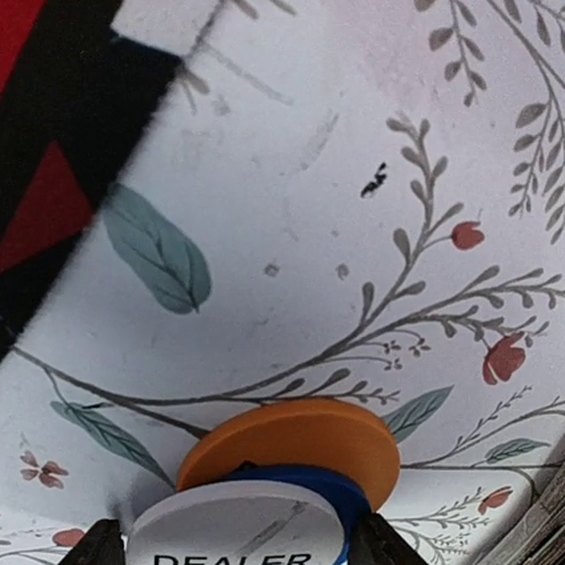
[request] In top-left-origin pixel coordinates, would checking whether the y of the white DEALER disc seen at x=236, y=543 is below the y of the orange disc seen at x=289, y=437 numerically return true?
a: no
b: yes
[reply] a
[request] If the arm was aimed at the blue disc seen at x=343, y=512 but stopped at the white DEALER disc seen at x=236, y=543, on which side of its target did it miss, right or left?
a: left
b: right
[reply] a
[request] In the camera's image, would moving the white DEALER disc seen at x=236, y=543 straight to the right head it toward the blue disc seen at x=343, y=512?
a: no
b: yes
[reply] b
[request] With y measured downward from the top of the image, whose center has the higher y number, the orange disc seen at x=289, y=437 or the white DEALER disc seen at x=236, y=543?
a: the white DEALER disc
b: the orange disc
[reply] a
